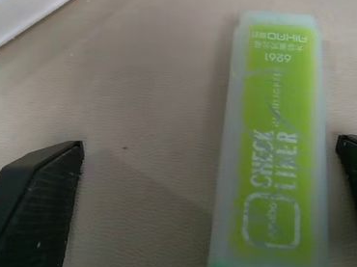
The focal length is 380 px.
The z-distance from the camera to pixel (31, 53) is 120 millimetres.
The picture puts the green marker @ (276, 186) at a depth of 82 millimetres.
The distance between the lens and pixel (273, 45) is 100 millimetres.
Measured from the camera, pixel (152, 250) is 91 millimetres away.
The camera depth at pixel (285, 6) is 127 millimetres.
